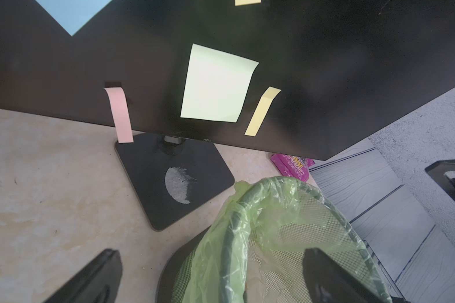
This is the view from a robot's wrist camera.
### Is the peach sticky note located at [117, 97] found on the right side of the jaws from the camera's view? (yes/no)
No

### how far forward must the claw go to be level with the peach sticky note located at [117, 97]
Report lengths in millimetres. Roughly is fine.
164 mm

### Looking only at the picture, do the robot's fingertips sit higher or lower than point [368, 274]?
Higher

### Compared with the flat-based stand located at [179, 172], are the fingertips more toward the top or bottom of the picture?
Bottom

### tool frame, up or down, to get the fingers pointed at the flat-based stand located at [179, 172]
Down

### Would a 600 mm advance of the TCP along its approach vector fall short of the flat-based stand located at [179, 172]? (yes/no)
No

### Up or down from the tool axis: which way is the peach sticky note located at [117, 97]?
Up

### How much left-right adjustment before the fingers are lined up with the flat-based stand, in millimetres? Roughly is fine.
57 mm left

